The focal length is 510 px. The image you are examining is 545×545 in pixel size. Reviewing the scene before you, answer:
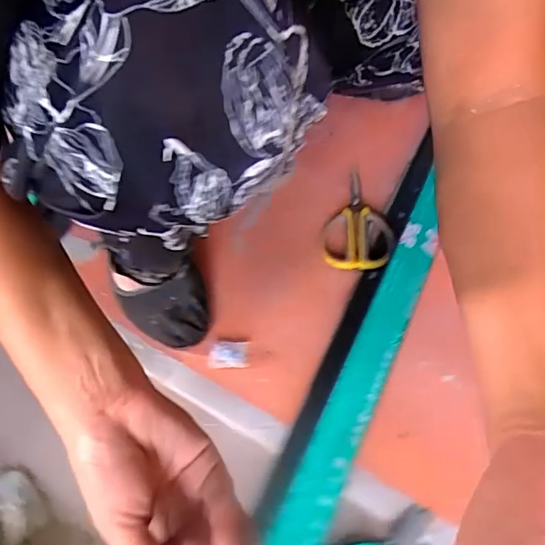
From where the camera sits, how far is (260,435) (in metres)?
0.55

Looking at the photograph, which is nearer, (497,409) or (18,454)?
(497,409)

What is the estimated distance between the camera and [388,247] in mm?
628

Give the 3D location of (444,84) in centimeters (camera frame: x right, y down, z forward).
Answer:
(10.8, -11.8, 32.2)

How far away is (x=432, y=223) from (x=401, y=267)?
0.07 meters

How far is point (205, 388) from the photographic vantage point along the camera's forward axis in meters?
0.57

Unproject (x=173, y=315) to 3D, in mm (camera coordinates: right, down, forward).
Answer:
(-110, 48, 573)

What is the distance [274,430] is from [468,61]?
0.40 metres

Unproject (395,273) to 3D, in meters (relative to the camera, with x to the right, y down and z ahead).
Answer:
(0.137, 0.001, 0.569)

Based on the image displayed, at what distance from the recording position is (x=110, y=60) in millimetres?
188

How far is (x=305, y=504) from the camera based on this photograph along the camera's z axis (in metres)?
0.47

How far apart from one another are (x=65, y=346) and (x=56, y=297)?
0.04 metres

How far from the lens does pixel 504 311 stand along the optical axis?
26.9 cm

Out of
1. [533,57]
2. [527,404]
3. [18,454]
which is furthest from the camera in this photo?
[18,454]

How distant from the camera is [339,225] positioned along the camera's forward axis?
65.4cm

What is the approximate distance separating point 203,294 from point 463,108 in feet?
1.19

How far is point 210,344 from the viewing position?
0.59 m

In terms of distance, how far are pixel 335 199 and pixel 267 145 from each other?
0.47 meters

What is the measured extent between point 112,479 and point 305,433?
258 millimetres

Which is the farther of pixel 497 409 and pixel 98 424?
pixel 98 424

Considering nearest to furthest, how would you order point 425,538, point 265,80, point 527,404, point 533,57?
point 265,80 → point 527,404 → point 533,57 → point 425,538

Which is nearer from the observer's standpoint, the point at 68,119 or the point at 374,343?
the point at 68,119

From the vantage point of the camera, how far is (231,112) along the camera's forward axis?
197 millimetres
